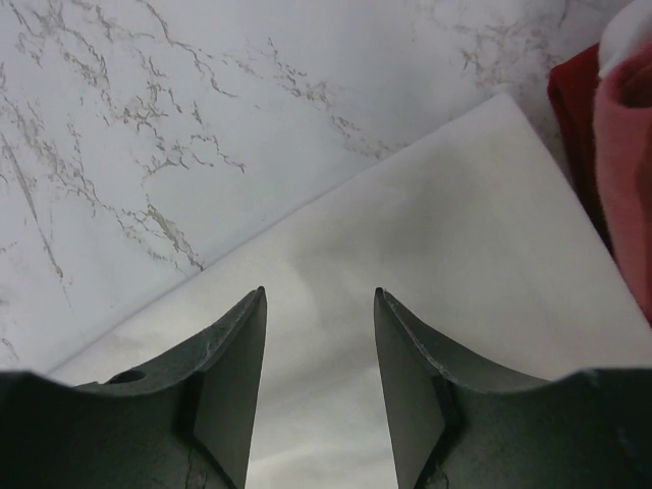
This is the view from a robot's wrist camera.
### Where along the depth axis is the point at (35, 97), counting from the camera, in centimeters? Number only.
21.0

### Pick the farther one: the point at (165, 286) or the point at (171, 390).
point at (165, 286)

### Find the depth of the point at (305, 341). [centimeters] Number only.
18.4

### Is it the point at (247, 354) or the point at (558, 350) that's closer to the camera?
point at (247, 354)

